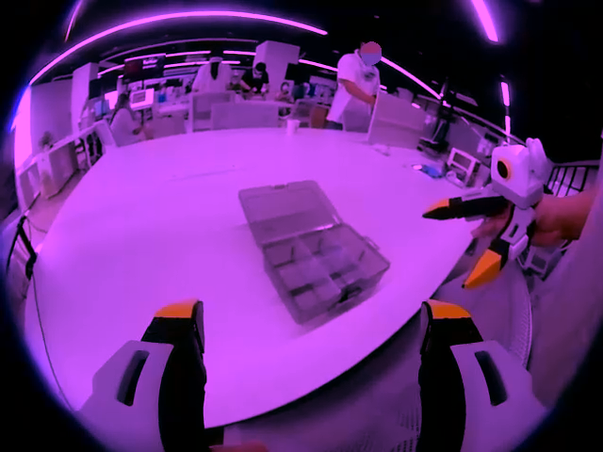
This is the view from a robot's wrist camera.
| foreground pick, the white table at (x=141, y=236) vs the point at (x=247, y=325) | the point at (x=247, y=325) |
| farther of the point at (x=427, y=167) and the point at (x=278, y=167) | the point at (x=427, y=167) |
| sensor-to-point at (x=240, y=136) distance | 90 cm |
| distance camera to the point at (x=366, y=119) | 148 cm |
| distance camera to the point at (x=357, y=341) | 22 cm |
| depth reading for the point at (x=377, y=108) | 104 cm |
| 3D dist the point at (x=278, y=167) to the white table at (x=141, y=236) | 45 cm |
